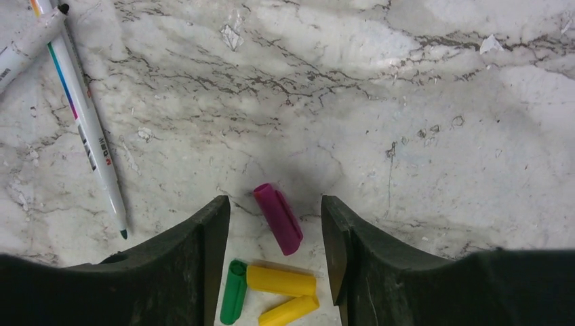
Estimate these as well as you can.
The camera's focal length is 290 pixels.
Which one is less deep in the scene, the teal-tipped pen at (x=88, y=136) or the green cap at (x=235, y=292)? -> The teal-tipped pen
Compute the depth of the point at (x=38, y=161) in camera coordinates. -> 16.5 cm
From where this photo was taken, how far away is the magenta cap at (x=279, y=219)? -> 16.1 cm
